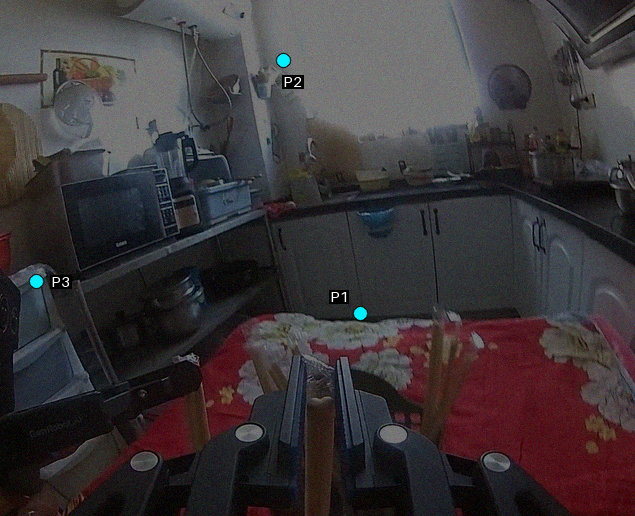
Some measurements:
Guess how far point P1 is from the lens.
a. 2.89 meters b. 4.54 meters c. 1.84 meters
c. 1.84 meters
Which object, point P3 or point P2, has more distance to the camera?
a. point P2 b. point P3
a. point P2
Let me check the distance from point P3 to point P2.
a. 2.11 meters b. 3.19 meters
a. 2.11 meters
